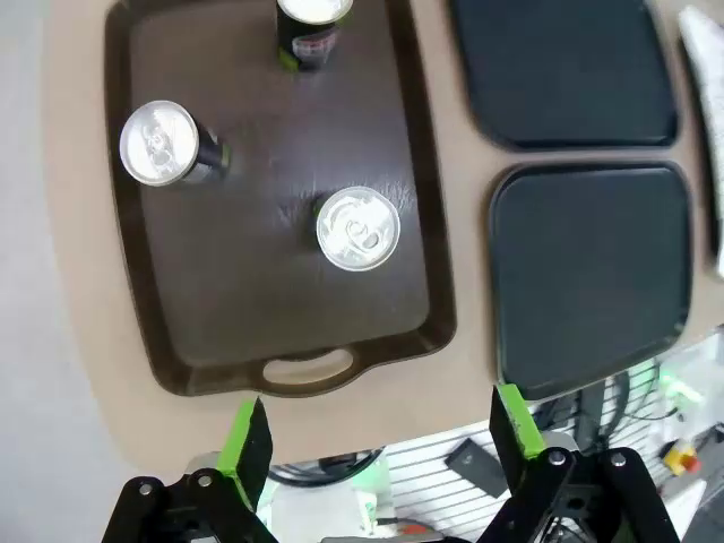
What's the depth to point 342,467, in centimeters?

I'd say 55.3 centimeters.

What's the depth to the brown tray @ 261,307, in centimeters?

I'd say 36.7 centimeters.

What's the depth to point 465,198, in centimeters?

I'd say 38.4 centimeters.

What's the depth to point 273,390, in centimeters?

I'd say 35.3 centimeters.

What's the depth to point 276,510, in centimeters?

I'd say 53.4 centimeters.

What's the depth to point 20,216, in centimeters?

I'd say 31.0 centimeters.

